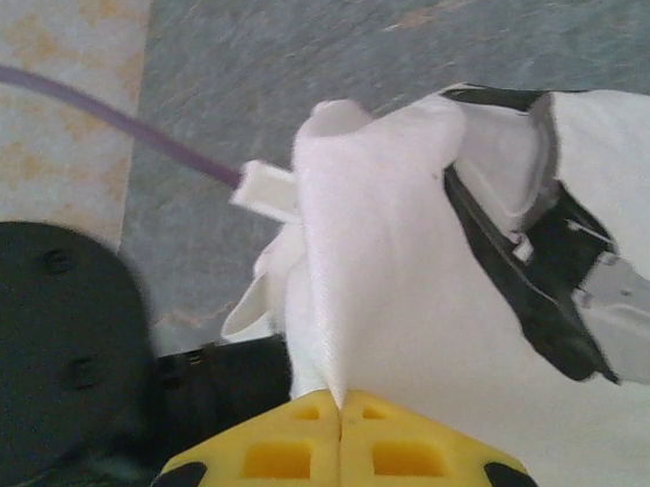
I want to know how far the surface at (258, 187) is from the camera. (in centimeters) 18.8 centimeters
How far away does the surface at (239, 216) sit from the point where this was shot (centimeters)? 40.2 centimeters
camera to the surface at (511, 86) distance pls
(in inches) 9.4 inches
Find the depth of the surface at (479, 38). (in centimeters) 25.3 centimeters
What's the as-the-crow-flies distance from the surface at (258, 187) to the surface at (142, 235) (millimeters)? 387 millimeters
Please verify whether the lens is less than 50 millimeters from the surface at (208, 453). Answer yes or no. No
